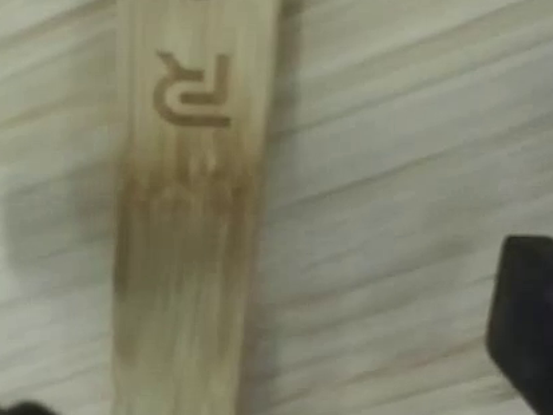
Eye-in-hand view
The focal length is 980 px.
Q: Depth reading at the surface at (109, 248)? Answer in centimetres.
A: approx. 18.5 centimeters
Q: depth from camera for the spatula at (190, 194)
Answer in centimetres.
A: approx. 15.9 centimeters
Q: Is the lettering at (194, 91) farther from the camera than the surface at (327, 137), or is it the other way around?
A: the surface at (327, 137)
